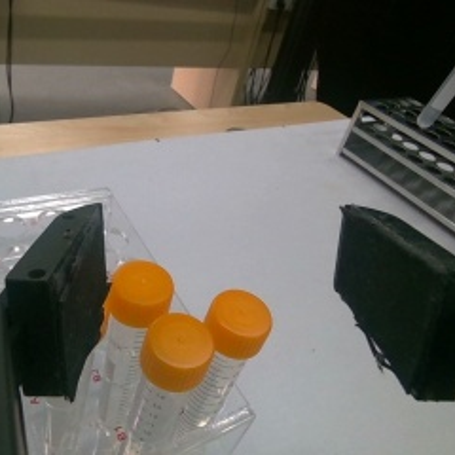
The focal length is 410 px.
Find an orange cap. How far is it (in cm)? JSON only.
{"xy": [179, 344], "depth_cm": 11.9}
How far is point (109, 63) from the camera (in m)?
1.56
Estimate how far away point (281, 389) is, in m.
0.25
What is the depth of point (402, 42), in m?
1.17
